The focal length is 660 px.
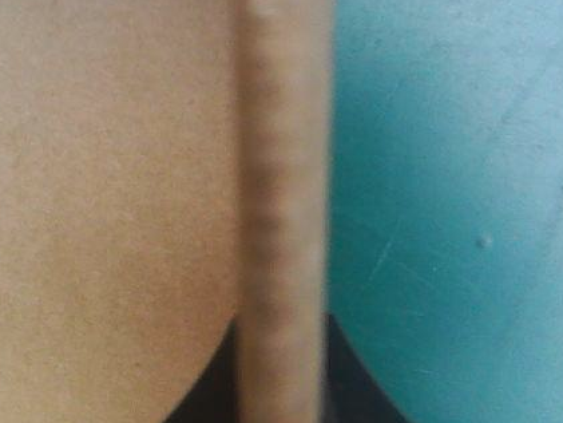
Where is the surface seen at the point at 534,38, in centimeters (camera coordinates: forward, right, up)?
(24.7, 9.4, 6.5)

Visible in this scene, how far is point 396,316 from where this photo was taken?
263 mm

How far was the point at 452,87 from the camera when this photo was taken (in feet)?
0.837

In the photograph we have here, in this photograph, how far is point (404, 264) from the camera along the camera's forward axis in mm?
261

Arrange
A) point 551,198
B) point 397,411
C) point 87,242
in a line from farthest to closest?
point 551,198, point 87,242, point 397,411

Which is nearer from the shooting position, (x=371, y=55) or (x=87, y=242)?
(x=87, y=242)

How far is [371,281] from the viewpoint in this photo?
0.869 feet

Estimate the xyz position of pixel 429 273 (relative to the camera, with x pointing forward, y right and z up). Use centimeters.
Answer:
(25.9, 5.8, -2.4)

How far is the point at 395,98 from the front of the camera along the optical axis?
0.261m

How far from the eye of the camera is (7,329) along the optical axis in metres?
0.168

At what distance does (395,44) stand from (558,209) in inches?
3.46

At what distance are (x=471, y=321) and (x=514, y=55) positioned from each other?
0.102m

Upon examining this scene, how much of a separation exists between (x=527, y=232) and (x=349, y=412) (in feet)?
0.602

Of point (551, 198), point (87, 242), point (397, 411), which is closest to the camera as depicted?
point (397, 411)

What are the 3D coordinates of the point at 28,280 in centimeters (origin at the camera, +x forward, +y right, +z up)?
(16.3, -6.2, -1.7)

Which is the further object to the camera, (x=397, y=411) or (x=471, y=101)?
(x=471, y=101)

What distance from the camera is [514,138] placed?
249 mm

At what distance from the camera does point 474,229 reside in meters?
0.254

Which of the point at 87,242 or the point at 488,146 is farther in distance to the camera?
the point at 488,146

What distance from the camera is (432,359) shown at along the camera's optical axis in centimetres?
25.9

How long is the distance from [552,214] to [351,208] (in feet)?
0.246

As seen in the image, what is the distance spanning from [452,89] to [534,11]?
0.040 meters
